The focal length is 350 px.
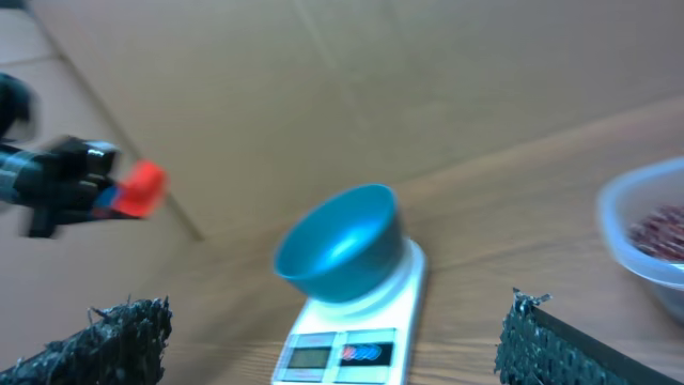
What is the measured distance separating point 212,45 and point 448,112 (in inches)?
18.80

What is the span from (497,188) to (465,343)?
0.252 metres

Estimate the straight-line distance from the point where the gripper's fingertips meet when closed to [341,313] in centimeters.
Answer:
30.9

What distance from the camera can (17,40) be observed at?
831 mm

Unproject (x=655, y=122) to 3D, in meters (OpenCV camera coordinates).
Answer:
(0.395, -0.086, 0.429)

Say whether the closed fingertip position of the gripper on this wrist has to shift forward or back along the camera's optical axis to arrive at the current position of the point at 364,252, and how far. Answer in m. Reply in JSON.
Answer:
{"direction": "forward", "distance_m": 0.250}

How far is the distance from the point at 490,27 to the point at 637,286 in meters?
0.387

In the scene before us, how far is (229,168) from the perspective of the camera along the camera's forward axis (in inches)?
33.58

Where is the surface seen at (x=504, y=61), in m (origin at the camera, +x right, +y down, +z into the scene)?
(0.248, -0.194, 0.516)

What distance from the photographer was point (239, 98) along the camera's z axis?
2.405 feet

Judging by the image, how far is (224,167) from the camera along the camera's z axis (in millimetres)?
857

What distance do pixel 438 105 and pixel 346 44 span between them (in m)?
0.188

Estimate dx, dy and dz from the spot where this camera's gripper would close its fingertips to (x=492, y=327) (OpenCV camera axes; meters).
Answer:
(0.138, 0.089, 0.216)

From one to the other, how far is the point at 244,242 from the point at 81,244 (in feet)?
1.336

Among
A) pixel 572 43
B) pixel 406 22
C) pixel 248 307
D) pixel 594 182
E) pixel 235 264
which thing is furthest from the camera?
pixel 235 264

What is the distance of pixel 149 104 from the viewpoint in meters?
0.844

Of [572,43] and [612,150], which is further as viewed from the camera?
[572,43]

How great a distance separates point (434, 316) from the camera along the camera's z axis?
35.6cm

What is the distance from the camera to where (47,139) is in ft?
2.724

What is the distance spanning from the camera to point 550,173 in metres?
0.453

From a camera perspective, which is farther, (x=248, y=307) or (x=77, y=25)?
(x=77, y=25)

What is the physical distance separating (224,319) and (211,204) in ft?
1.433

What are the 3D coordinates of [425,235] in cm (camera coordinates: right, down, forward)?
(12.1, 6.3, 48.4)

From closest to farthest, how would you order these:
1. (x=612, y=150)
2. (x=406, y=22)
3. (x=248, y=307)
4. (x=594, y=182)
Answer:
(x=594, y=182) → (x=612, y=150) → (x=406, y=22) → (x=248, y=307)

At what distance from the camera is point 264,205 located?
2.873 feet

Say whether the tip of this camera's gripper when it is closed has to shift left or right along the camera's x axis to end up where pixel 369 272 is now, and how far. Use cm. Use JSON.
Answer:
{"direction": "right", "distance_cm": 3.1}

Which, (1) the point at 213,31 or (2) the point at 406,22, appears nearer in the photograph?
(2) the point at 406,22
